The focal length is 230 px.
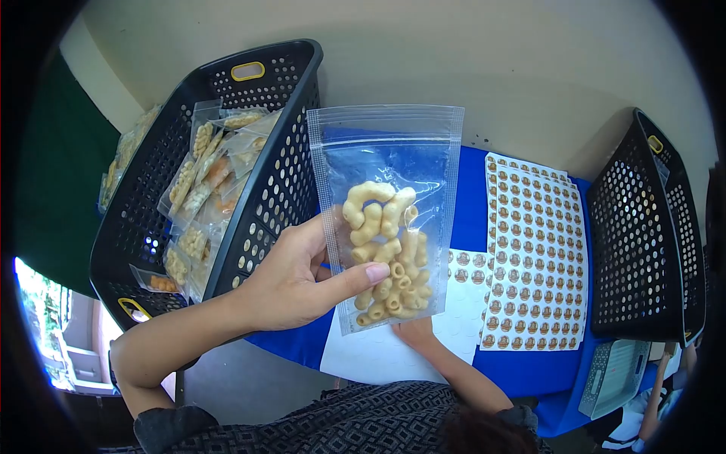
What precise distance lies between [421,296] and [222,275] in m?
0.181

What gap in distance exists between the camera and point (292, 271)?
0.135m

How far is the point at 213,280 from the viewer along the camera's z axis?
178 mm

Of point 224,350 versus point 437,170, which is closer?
point 437,170

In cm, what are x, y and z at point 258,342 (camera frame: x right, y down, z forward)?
(-26.0, 28.8, 44.6)

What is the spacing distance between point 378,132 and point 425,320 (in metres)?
0.400

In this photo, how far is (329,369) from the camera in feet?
1.351

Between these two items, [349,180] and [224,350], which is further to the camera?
[224,350]

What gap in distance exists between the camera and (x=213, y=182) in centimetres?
42.8

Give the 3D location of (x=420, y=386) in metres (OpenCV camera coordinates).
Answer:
(0.091, 0.295, 0.325)

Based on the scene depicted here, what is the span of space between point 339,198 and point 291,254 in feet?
0.152

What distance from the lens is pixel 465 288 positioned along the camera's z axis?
1.497 feet

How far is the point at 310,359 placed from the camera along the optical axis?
0.424 metres

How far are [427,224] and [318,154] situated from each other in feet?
0.290

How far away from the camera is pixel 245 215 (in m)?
0.218

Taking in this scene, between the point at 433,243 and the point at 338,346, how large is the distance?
376mm

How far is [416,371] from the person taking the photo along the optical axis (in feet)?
1.292

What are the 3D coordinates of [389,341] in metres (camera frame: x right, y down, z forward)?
(0.041, 0.248, 0.427)

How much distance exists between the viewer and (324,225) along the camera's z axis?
0.148 m

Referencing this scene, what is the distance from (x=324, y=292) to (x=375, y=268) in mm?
36
